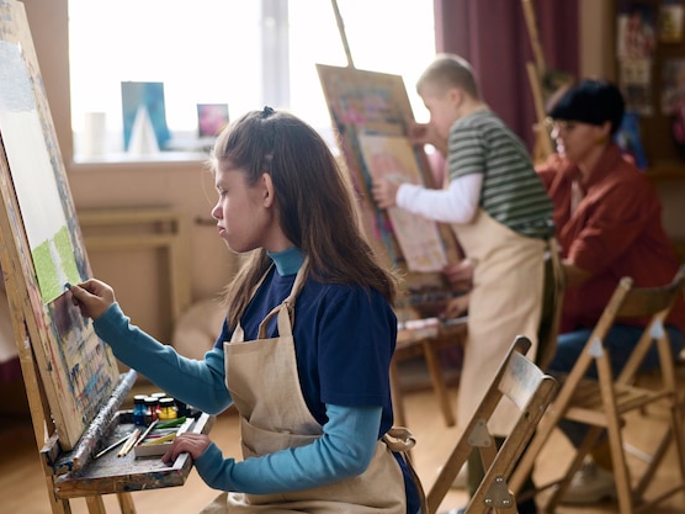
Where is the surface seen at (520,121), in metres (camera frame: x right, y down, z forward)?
(0.79, -0.60, 4.56)

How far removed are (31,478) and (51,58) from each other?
5.06 feet

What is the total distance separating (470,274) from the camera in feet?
9.47

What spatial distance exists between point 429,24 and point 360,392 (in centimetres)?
339

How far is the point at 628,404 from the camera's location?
266 centimetres

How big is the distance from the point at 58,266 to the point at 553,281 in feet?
5.20

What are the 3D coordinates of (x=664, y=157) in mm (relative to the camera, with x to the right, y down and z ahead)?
(1562, -484, 4975)

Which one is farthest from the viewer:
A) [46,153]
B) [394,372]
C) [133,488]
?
[394,372]

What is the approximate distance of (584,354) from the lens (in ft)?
8.50

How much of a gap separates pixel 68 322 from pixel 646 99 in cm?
388

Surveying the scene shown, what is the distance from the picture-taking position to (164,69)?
4208mm

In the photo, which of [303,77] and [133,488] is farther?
[303,77]

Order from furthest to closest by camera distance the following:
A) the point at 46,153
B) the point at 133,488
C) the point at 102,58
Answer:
1. the point at 102,58
2. the point at 46,153
3. the point at 133,488

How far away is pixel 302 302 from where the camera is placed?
150cm

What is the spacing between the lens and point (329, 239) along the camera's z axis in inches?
59.3

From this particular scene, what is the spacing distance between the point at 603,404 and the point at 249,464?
145 centimetres

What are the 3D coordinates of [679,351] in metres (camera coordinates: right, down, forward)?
(1.01, 0.28, 3.08)

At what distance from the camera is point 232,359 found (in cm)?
153

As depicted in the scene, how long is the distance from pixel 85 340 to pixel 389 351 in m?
0.52

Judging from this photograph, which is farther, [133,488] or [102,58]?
[102,58]

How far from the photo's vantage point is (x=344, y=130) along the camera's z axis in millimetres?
2803

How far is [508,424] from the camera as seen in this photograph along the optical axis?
2738 mm

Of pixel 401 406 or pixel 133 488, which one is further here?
pixel 401 406
